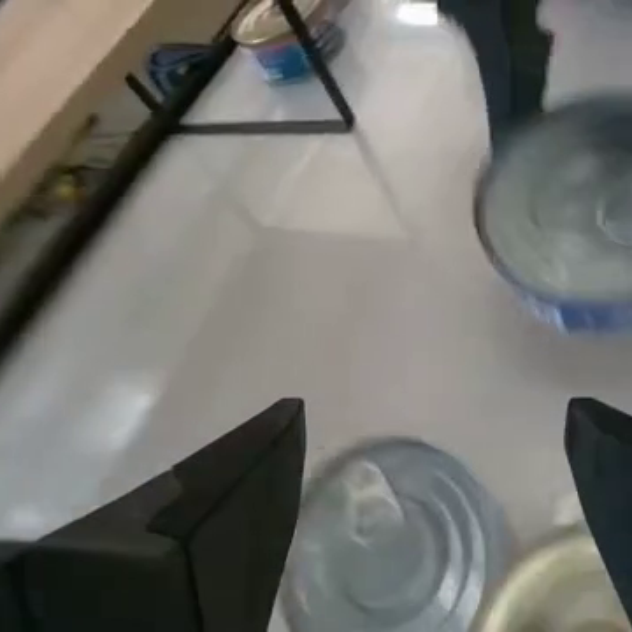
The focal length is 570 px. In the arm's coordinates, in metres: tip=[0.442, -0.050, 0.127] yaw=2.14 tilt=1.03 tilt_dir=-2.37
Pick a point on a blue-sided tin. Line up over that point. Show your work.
Blue-sided tin: at (604, 185)
Where the gripper would land: (513, 550)
Gap right in the picture ~ 0.055 m
Gap up in the picture ~ 0.121 m
Picture right, in the arm's axes = (cos(yaw), sin(yaw)) = (cos(2.14), sin(2.14)) = (-0.539, 0.842)
Picture up, in the arm's axes = (-sin(yaw), cos(yaw)) = (-0.842, -0.539)
Move = gap right * picture right + gap up * picture up = 0.055 * (-0.539, 0.842) + 0.121 * (-0.842, -0.539) = (-0.132, -0.019) m
New position = tip + move = (0.442, -0.050) + (-0.132, -0.019) = (0.310, -0.069) m
Length of the move = sqrt((-0.132)**2 + (-0.019)**2) = 0.133 m
Already lined up (within 0.02 m)? 0.133 >= 0.02, so no
